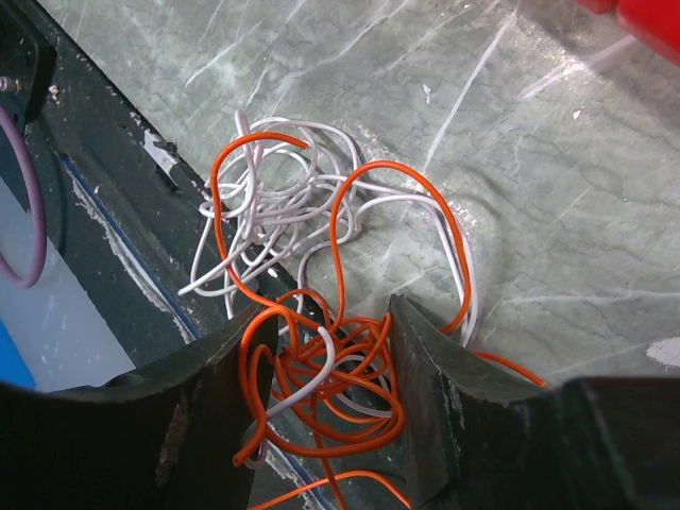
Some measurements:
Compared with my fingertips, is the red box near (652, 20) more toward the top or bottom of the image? Top.
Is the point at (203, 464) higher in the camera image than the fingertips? No.
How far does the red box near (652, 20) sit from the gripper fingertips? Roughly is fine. Around 114 millimetres.
